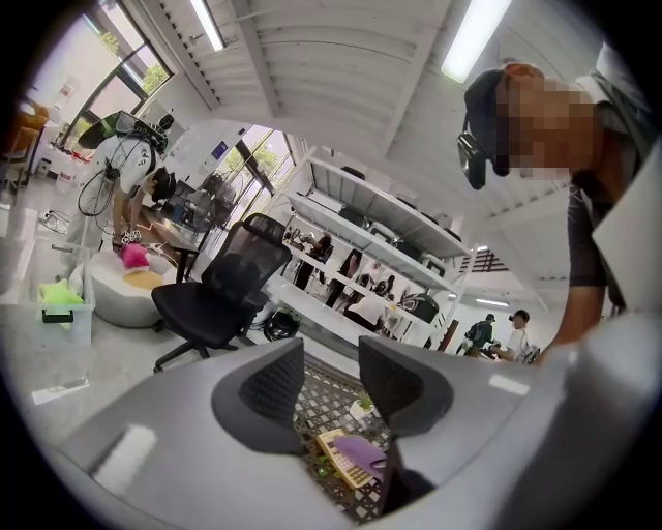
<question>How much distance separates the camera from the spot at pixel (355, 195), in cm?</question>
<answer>161</answer>
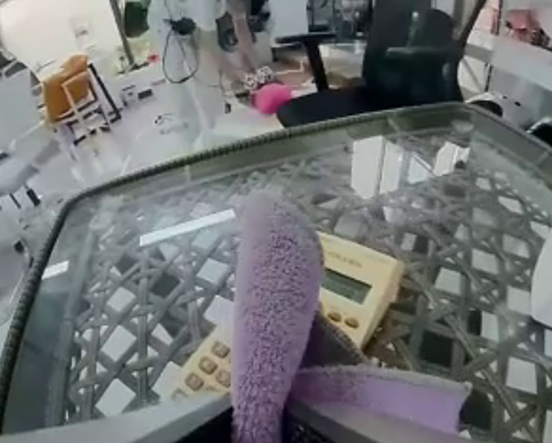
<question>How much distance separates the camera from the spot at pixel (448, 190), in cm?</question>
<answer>27</answer>
